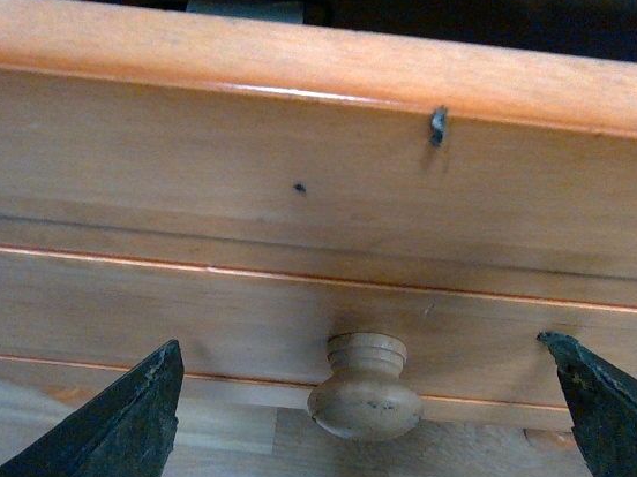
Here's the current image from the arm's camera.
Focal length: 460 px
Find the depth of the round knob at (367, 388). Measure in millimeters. Looks like 91 millimeters.
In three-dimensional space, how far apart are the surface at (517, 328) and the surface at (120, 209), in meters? Estimated: 0.081 meters.
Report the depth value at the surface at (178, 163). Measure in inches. Close to 2.5 inches.
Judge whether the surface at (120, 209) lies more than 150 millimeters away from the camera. No.
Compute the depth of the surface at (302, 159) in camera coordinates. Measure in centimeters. It's roughly 6.1 centimeters from the lens.
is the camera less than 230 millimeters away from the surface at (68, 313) Yes.
